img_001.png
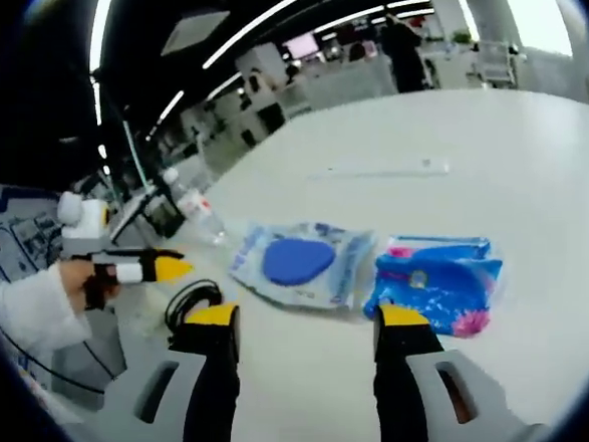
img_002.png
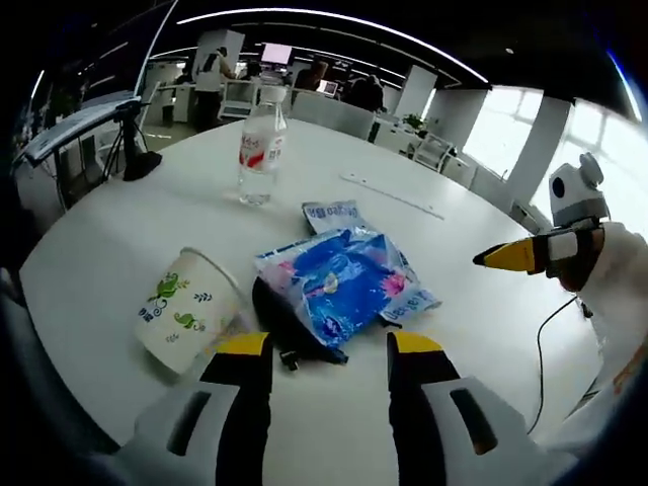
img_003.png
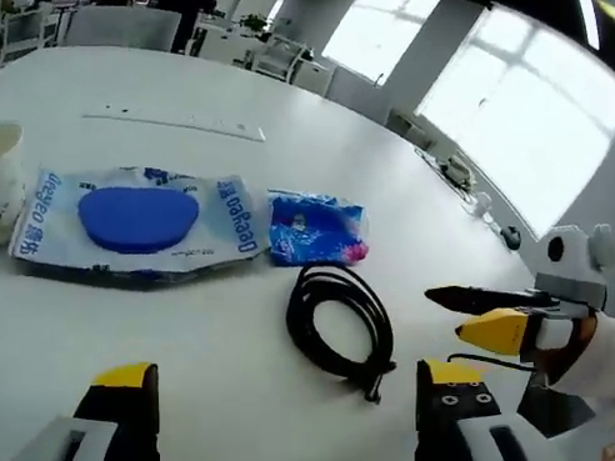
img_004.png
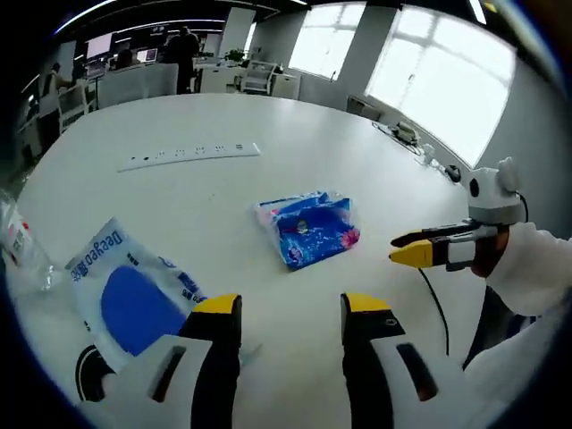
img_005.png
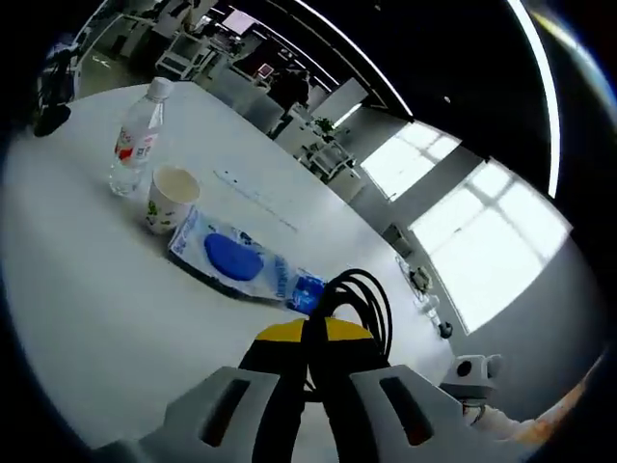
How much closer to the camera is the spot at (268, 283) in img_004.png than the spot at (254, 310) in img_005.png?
96mm.
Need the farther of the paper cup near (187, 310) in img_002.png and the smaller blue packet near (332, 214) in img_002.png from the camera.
The smaller blue packet.
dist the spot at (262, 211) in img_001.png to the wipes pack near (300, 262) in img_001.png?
197mm.
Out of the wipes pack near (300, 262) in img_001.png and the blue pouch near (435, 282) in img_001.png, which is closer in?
The blue pouch.
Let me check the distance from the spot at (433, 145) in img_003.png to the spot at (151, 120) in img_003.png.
2511mm.
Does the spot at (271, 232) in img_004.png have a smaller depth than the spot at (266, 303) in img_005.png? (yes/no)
Yes.
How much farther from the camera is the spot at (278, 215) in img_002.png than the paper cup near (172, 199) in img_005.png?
112mm.
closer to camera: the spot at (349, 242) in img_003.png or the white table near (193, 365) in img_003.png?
The white table near (193, 365) in img_003.png.
